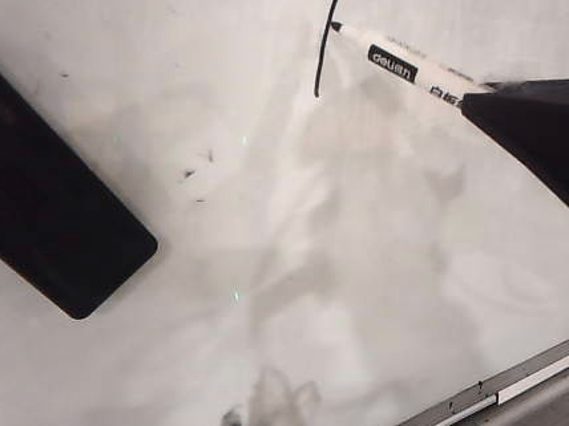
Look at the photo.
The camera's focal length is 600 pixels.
which farther the spot at pixel (461, 259) or the spot at pixel (111, 406)	spot at pixel (461, 259)
which farther the spot at pixel (325, 39) or the spot at pixel (56, 213)	spot at pixel (325, 39)
which farther the spot at pixel (206, 389) or the spot at pixel (517, 292)	spot at pixel (517, 292)
the spot at pixel (149, 272) distance from viewpoint (centimeters)	30.3
